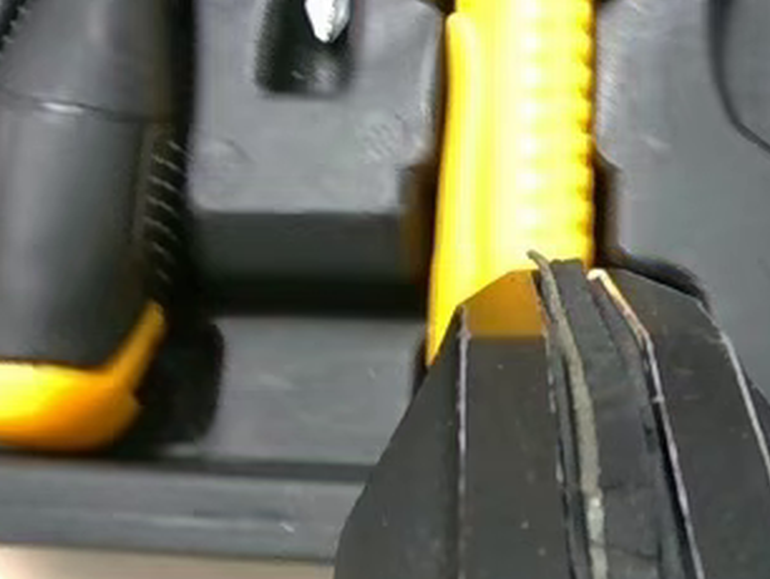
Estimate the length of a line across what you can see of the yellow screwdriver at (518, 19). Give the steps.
True span ≈ 1.6 cm
Edge pixels: (452, 15), (592, 25)
Span in pixels = sqrt((592 - 452)^2 + (25 - 15)^2) = 140 px
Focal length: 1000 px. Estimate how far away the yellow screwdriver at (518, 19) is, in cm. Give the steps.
Depth = focal length * true span / span in pixels = 1000 * 1.6 / 140 = 11.4 cm
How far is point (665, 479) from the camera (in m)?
0.064
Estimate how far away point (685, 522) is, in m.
0.060
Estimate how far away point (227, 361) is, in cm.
12.0
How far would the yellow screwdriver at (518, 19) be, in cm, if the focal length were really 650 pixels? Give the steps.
Depth = focal length * true span / span in pixels = 650 * 1.6 / 140 = 7.4 cm
